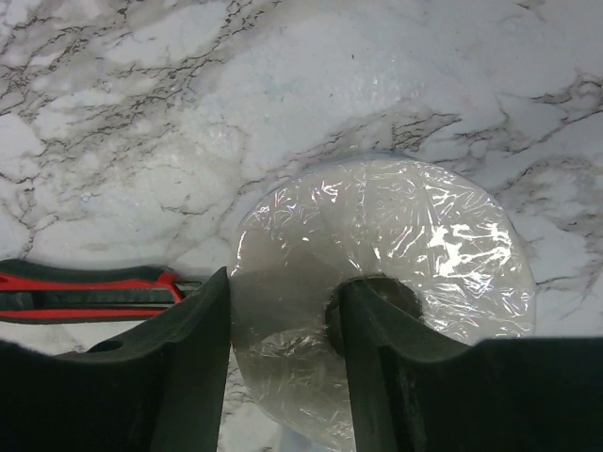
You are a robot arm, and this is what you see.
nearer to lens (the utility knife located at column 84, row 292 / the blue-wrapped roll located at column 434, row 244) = The blue-wrapped roll.
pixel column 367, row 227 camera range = 0.13 meters.
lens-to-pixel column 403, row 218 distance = 0.13 meters.
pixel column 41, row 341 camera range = 0.26 meters.
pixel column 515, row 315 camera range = 0.13 meters.
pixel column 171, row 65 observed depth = 0.21 meters.
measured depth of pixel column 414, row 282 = 0.13 meters.
